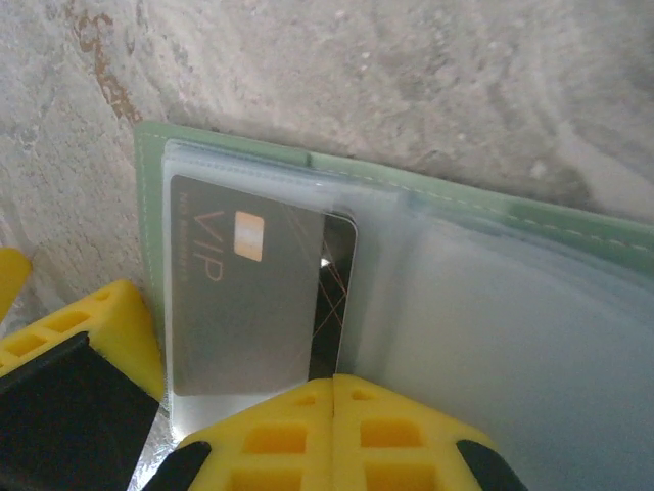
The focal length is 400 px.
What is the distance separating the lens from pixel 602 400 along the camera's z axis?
0.07 meters

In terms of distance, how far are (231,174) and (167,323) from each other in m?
0.06

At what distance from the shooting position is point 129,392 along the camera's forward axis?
117mm

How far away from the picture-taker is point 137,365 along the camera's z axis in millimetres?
120

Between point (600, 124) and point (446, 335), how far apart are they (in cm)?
4.7

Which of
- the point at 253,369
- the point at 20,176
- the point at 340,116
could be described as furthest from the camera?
the point at 20,176

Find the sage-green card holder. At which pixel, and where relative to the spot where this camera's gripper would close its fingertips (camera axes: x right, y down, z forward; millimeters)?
(221, 148), offset (-30, -62, 14)

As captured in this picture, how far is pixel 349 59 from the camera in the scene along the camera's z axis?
0.276ft

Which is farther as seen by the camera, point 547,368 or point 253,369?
point 253,369

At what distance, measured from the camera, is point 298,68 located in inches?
3.60

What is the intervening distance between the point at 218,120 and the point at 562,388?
0.10 meters

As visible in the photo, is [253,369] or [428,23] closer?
[428,23]

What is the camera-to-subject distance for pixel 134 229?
0.14 meters

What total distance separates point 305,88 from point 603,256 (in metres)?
0.07

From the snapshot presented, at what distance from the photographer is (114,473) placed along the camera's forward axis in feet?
0.37

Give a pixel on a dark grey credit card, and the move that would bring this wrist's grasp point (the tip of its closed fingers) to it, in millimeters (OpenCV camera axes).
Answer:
[245, 307], offset (-23, -19, 14)

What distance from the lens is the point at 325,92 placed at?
0.292ft

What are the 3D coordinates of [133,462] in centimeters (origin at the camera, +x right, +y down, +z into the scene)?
(-5.9, 6.5, 11.9)

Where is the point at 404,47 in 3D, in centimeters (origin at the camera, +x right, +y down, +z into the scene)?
(1.5, -3.9, 7.8)
